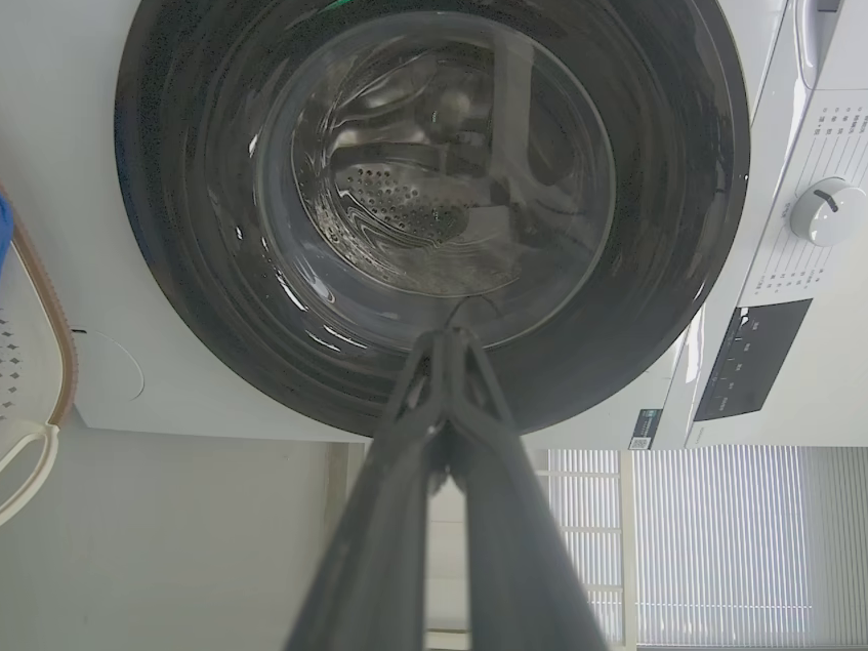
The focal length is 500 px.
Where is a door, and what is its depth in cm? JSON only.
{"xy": [178, 215], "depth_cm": 41.6}
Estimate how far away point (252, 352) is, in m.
0.49
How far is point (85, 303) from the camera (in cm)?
51.9
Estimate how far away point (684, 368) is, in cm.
52.9
